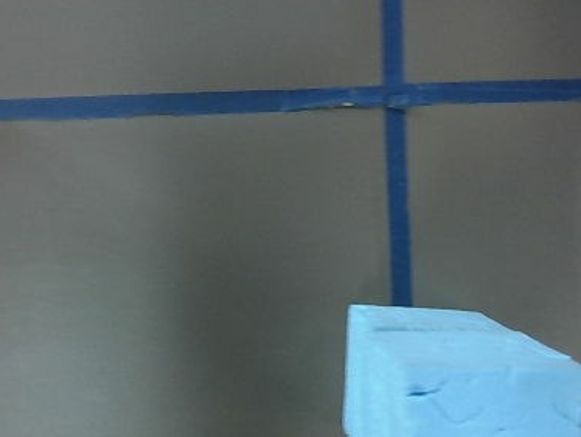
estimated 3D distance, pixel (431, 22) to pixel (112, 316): 21.3 cm
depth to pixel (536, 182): 36.0 cm
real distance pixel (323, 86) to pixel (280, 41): 3.0 cm
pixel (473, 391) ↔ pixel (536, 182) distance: 16.4 cm
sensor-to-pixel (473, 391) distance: 22.8 cm
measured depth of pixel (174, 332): 36.0 cm
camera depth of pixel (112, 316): 35.9 cm
